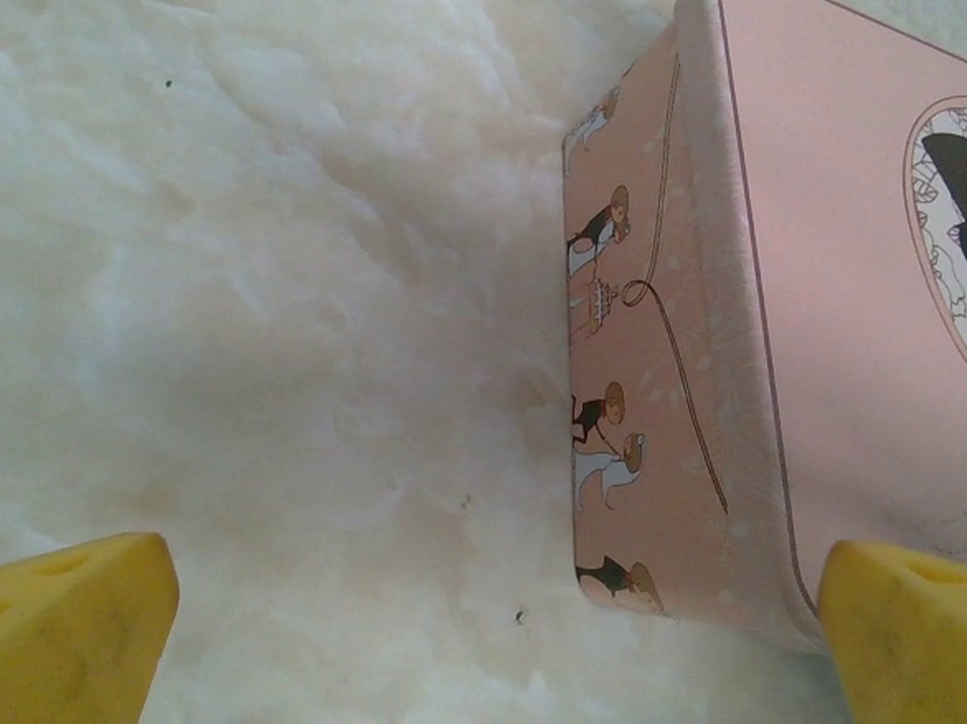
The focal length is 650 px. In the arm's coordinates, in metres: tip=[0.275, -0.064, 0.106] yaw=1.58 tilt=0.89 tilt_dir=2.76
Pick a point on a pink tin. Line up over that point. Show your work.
Pink tin: at (797, 183)
Spot straight below the gripper: (346, 567)
Offset right in the picture ≈ 0.084 m
Offset up in the picture ≈ 0.091 m
Picture right, in the arm's axes = (cos(yaw), sin(yaw)) = (cos(1.58), sin(1.58)) = (-0.009, 1.000)
Picture up, in the arm's axes = (-sin(yaw), cos(yaw)) = (-1.000, -0.009)
Move = offset right × picture right + offset up × picture up = 0.084 × (-0.009, 1.000) + 0.091 × (-1.000, -0.009) = (-0.092, 0.083) m
Goal = tip + move = (0.275, -0.064) + (-0.092, 0.083) = (0.183, 0.019) m
Length of the move = √((-0.092)² + 0.083²) = 0.124 m
Lined up before the move (within 0.02 m)? 0.124 ≥ 0.02, so no
